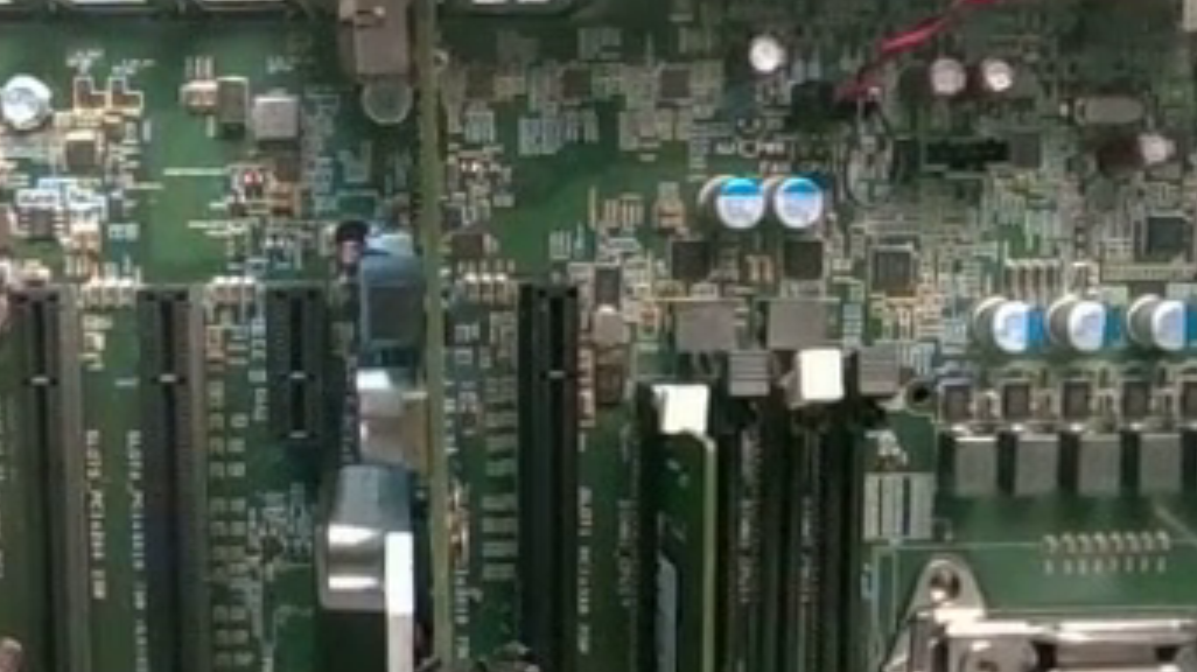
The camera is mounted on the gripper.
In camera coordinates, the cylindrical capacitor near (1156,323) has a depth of 0.222 m.
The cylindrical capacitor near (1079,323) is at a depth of 0.222 m.
